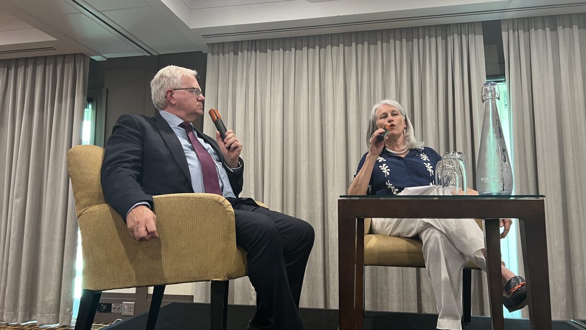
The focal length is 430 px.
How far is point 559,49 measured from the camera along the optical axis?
9.52 ft

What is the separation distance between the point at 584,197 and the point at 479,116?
2.72 feet

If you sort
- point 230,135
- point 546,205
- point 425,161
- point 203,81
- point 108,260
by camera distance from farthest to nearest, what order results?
point 203,81 > point 546,205 > point 425,161 > point 230,135 > point 108,260

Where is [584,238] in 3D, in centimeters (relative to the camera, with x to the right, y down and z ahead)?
(186, 47, 273)

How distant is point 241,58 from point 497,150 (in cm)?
239

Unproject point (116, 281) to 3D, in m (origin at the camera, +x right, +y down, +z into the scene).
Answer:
(-0.59, 0.39, 1.43)

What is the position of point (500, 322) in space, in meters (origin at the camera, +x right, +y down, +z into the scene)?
(0.66, 0.50, 1.36)

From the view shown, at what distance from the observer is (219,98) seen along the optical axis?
335 cm

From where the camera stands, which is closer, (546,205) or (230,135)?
(230,135)

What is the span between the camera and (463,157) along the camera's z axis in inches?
61.9

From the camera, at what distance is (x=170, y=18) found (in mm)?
2967

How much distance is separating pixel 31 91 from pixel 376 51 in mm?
2855

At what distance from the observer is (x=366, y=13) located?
2928mm

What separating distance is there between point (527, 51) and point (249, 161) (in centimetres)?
212

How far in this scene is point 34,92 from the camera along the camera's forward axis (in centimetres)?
360

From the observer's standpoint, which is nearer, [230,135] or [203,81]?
[230,135]

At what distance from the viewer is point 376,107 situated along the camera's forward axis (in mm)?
2531

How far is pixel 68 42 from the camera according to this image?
3314 millimetres

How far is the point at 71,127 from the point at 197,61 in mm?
1155

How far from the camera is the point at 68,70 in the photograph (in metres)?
3.54

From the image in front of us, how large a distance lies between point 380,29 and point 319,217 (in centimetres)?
146

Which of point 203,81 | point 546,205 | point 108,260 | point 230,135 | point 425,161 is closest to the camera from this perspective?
point 108,260
